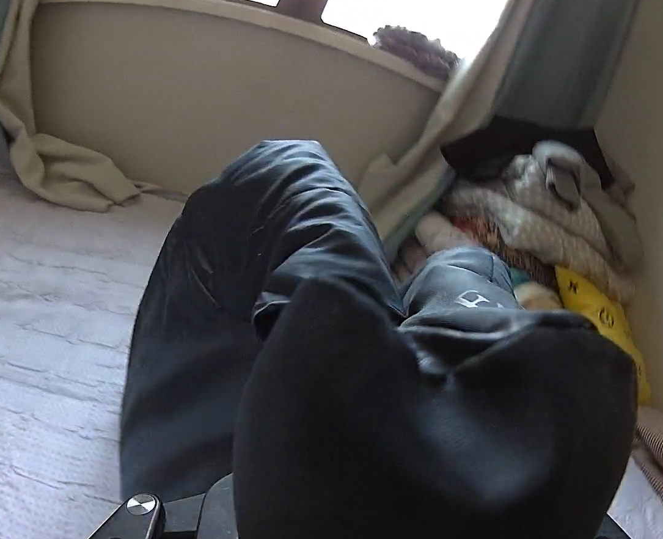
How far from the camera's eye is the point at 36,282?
1.449 feet

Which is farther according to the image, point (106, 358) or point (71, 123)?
point (71, 123)

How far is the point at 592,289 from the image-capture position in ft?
2.226

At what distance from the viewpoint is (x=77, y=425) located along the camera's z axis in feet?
0.931

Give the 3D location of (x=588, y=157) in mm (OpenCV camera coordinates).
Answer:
(730, -348, 872)

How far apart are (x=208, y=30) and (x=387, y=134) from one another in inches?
21.87

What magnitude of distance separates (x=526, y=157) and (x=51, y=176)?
3.502ft

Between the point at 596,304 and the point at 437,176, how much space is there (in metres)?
0.469

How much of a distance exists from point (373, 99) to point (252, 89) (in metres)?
0.314

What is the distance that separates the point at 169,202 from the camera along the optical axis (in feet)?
2.860

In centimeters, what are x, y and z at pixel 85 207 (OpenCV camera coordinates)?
(-52.7, -14.6, 67.9)

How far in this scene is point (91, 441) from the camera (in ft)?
0.894

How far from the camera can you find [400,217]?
2.874 ft

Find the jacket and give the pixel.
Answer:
[258,274]

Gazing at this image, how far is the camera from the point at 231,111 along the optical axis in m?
0.874

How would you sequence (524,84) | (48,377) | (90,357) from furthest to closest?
(524,84) > (90,357) > (48,377)

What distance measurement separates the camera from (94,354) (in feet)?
1.265

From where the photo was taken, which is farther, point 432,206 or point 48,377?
point 432,206
